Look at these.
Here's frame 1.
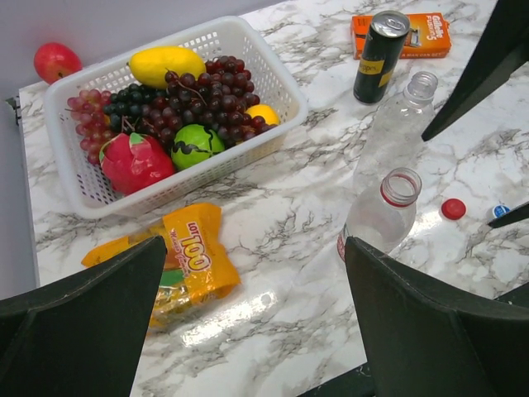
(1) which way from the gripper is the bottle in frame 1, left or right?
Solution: Right
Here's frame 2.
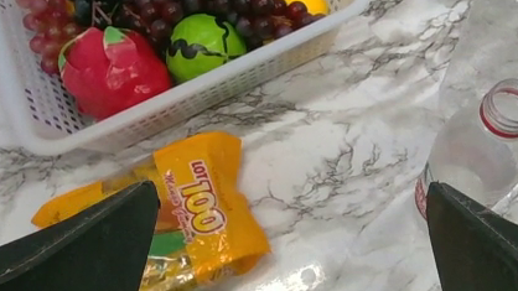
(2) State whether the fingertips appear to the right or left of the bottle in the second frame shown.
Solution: Left
